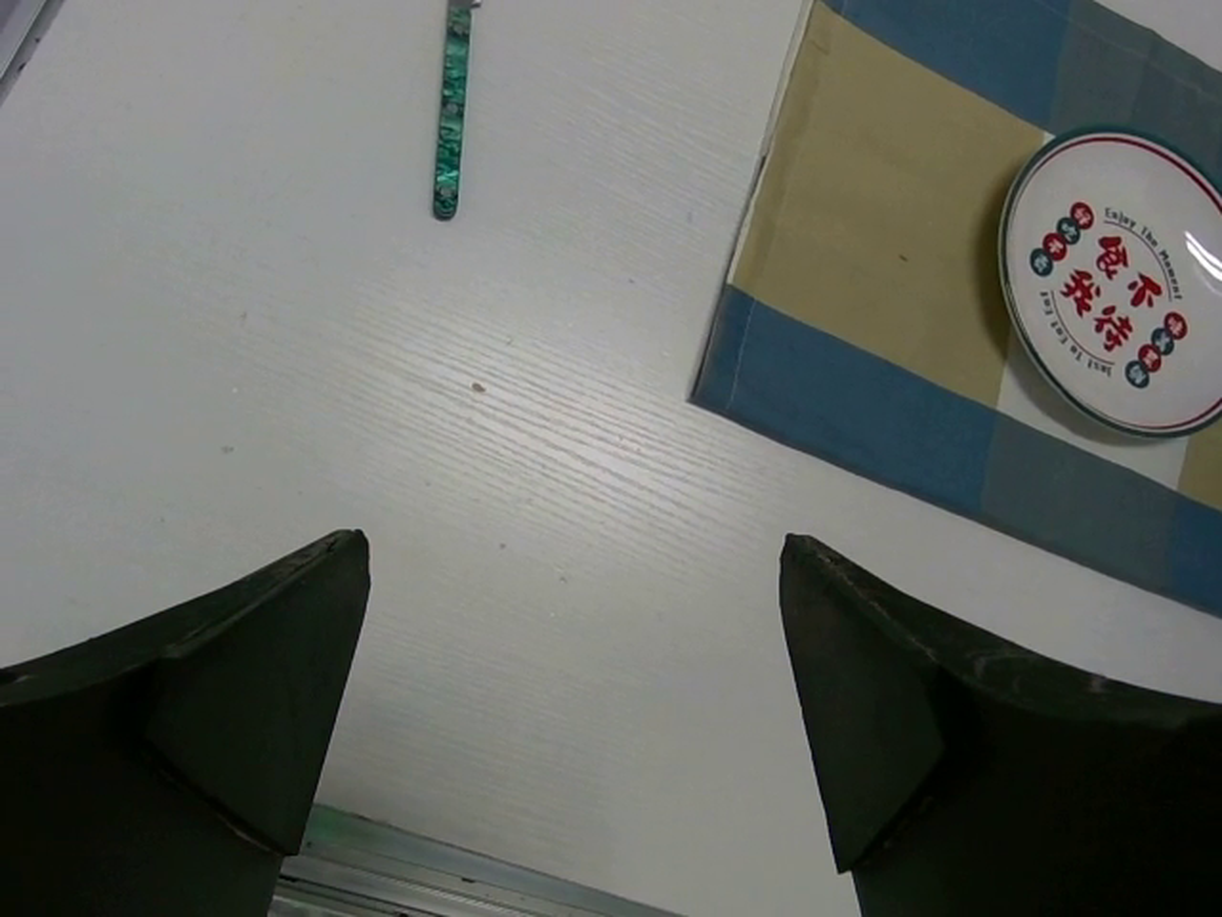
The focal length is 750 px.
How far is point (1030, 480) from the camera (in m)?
0.440
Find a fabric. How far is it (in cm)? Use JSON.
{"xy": [863, 348], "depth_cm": 42.5}
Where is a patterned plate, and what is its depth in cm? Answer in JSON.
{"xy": [1110, 220], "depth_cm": 47.7}
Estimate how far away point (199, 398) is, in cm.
34.6
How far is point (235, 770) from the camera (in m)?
0.098
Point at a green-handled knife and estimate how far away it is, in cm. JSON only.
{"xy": [455, 65], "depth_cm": 38.6}
